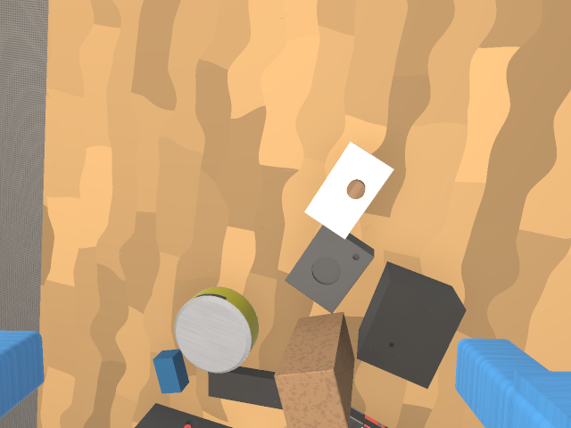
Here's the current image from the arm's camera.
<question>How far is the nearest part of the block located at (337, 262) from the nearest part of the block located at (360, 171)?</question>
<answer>4mm</answer>
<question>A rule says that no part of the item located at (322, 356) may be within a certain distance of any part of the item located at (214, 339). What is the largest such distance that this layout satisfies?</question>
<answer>44mm</answer>
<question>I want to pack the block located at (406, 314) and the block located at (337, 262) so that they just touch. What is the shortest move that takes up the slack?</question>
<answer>17mm</answer>
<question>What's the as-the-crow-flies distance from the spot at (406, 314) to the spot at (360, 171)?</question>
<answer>125mm</answer>
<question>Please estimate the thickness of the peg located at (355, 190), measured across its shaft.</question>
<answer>14mm</answer>
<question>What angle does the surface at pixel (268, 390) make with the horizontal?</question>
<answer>0 degrees</answer>
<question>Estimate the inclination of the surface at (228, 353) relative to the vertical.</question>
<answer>90 degrees</answer>
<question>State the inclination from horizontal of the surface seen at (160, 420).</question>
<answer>90 degrees</answer>
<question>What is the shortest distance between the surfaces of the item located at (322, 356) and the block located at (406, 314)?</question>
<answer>11mm</answer>
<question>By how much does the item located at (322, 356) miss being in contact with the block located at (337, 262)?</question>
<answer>11mm</answer>
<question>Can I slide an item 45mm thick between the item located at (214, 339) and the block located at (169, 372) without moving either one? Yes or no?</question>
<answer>No</answer>
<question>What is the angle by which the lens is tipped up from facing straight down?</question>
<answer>16 degrees</answer>
